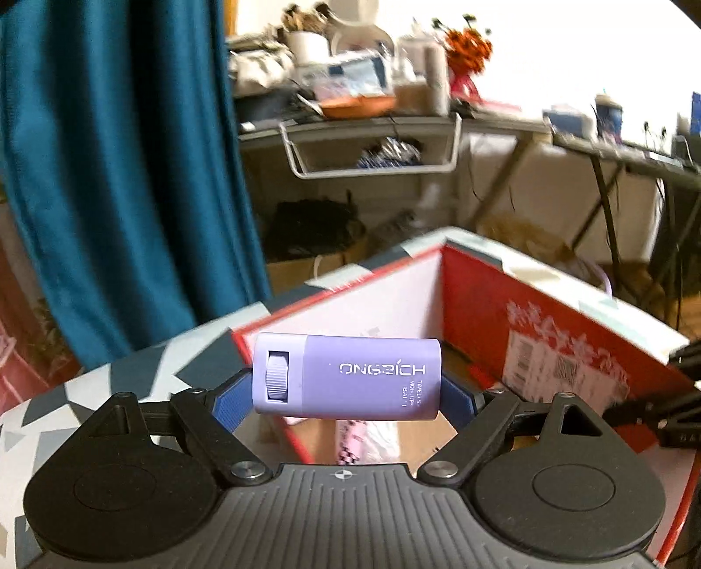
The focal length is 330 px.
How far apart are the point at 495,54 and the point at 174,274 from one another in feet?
4.31

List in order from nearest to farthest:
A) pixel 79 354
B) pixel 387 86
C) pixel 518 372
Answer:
1. pixel 518 372
2. pixel 79 354
3. pixel 387 86

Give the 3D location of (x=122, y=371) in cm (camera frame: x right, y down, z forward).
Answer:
(-32.7, 11.3, 39.1)

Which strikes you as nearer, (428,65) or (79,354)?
(79,354)

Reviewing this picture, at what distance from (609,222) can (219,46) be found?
152.4 cm

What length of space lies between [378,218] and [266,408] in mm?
1281

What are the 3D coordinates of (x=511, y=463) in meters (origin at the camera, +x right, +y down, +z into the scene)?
(0.035, 0.036, 0.057)

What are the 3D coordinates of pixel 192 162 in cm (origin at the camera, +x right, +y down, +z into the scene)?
(-22.5, -19.6, 41.8)

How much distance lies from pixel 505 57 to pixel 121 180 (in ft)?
4.39

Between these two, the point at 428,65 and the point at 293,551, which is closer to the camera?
the point at 293,551

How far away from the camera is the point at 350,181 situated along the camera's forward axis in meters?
1.27

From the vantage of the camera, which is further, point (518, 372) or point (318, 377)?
point (518, 372)

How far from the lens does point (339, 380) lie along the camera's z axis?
0.13 metres

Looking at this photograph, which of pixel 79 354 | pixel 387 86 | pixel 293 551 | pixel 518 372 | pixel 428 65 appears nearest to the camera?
pixel 293 551

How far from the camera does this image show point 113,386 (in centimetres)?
36.3

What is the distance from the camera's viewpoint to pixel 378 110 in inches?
22.51

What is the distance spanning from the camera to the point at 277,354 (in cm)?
13.5

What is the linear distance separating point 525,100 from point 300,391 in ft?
4.68

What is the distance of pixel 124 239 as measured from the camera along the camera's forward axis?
0.36 meters

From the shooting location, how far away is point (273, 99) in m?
0.70

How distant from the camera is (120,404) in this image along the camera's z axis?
0.08 meters

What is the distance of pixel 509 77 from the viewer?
96.4cm

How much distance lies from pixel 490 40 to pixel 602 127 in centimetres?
64.6
